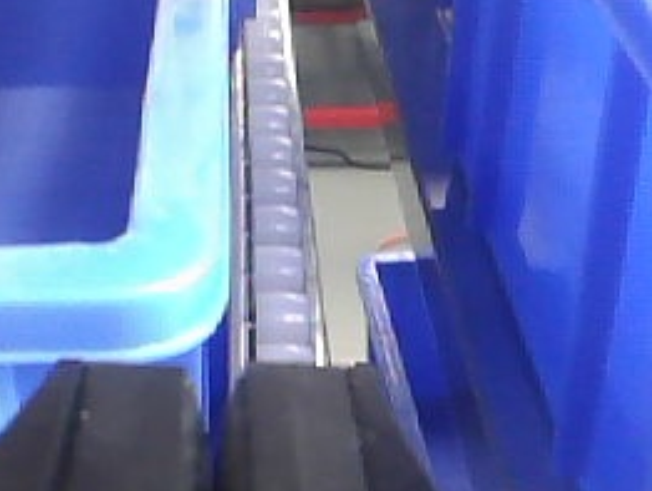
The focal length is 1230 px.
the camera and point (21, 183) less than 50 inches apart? yes
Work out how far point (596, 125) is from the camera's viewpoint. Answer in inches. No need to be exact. In this image, the depth of point (596, 125) is roughly 13 inches.
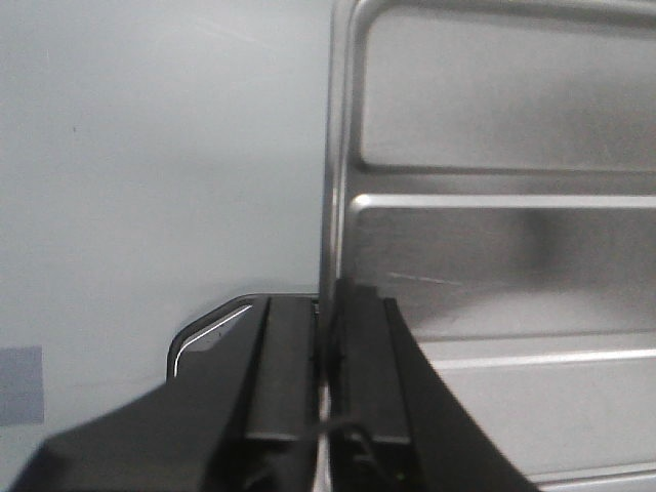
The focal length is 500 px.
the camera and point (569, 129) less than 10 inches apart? yes
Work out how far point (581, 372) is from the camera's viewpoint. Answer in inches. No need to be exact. In this image, the depth of point (581, 372) is roughly 6 inches.
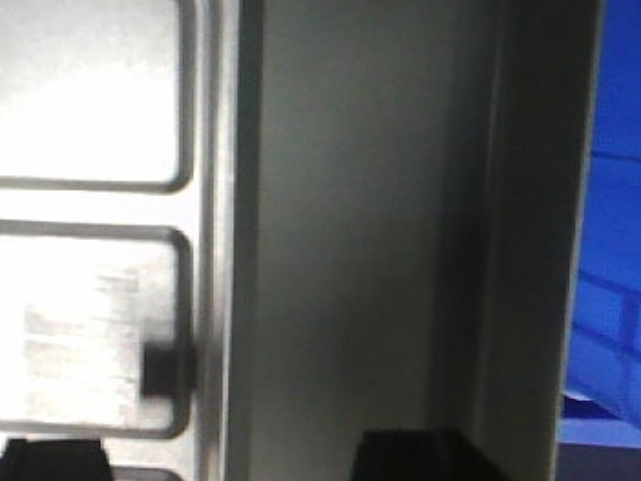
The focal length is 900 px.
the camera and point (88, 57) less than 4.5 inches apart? no
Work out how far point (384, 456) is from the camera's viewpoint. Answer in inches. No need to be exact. In this image, the depth of point (384, 456) is roughly 4 inches.
